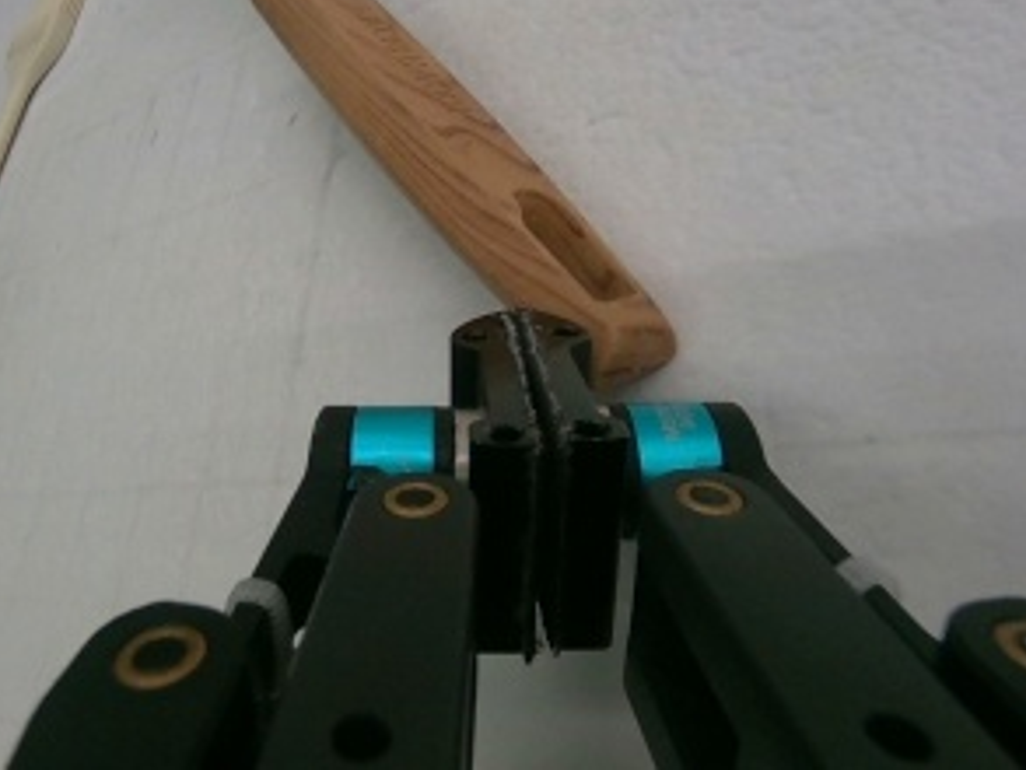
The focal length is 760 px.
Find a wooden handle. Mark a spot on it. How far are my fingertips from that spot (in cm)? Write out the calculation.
Where the fingertips would meet: at (495, 392), depth ≈ 11.2 cm
Wooden handle: at (446, 124), depth ≈ 11.0 cm
Ahead = object depth − fingertip depth = 11.0 − 11.2 = -0.2 cm
Right of the fingertips ≈ -0.7 cm
Down from the fingertips ≈ -3.9 cm
Straight-line distance = √(ahead² + right² + down²) = √((-0.2)² + (-0.7)² + (-3.9)²) = 4.0 cm
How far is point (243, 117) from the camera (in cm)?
19.4
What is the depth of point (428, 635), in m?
0.053
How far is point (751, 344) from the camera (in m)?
0.100
